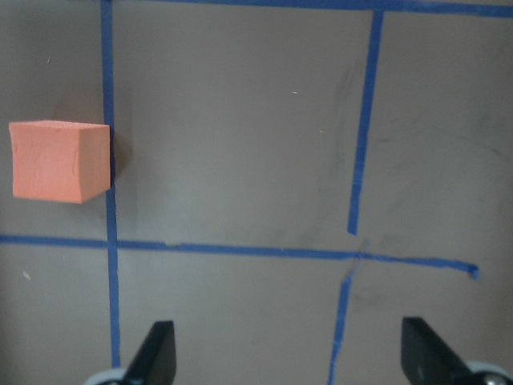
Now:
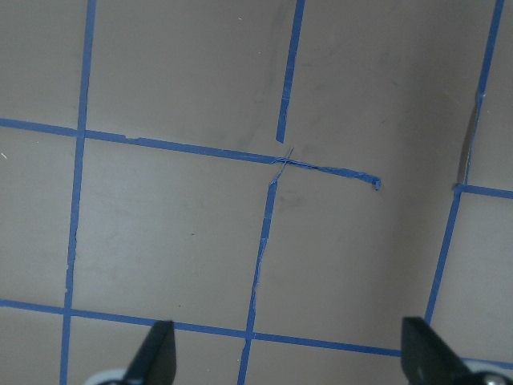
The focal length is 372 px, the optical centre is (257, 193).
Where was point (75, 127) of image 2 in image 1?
[105, 239]
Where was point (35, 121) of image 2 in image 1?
[57, 235]
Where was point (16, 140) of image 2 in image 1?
[38, 258]
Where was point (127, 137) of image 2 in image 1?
[167, 244]
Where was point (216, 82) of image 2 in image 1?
[268, 171]
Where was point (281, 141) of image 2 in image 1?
[354, 233]
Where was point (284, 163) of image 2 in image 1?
[358, 257]
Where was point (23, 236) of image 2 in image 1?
[61, 357]
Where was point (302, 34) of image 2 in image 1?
[375, 103]
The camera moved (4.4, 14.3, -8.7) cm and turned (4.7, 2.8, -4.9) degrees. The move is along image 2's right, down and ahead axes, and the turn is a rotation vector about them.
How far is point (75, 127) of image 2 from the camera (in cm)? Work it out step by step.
Same point in image 1: (105, 239)
Lens distortion: small
Without the rotation = (105, 239) rotated by (-4.7, -2.8, 4.9) degrees = (76, 257)
Parallax in y = 257 - 127 = 130 px
Pixels from centre = 257 - 193 = 64 px
Depth = (focal length * move down - pixels from centre * move ahead) / parallax = (372 * 14.3 - 64 * (-8.7)) / 130 = (5319.6 - (-556.8)) / 130 = 5876.4 / 130 = 45.2 cm
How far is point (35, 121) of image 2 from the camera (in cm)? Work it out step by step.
Same point in image 1: (57, 235)
Lens distortion: small
Without the rotation = (57, 235) rotated by (-4.7, -2.8, 4.9) degrees = (26, 249)
Parallax in y = 249 - 121 = 128 px
Pixels from centre = 249 - 193 = 56 px
Depth = (focal length * move down - pixels from centre * move ahead) / parallax = (372 * 14.3 - 56 * (-8.7)) / 128 = (5319.6 - (-487.2)) / 128 = 5806.8 / 128 = 45.4 cm
